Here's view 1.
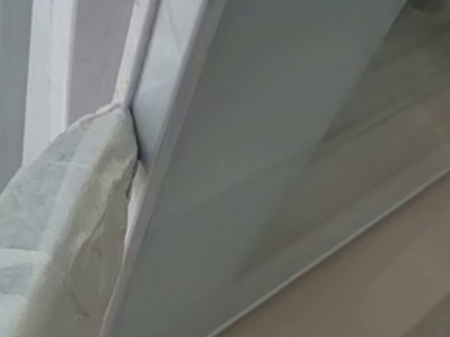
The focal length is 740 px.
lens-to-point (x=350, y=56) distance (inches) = 7
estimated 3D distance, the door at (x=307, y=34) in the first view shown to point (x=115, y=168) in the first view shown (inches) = 2
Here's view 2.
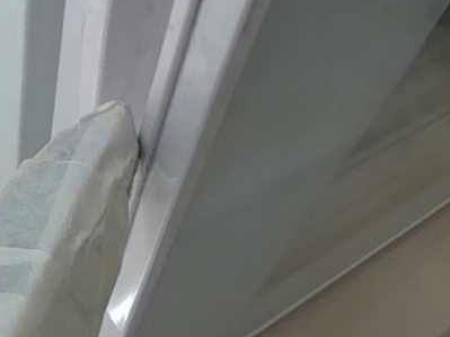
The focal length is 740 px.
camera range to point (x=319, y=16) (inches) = 5
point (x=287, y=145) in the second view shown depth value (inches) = 7
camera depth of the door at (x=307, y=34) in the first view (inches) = 6
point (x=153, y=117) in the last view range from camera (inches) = 6
